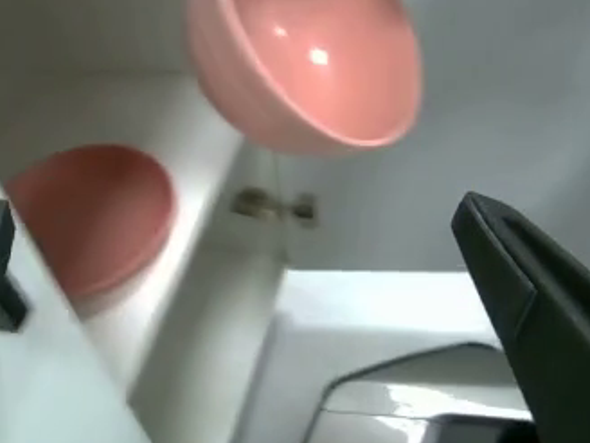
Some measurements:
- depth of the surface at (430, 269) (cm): 75.1
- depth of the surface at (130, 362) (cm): 38.0
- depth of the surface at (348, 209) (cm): 68.8
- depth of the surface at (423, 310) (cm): 87.9
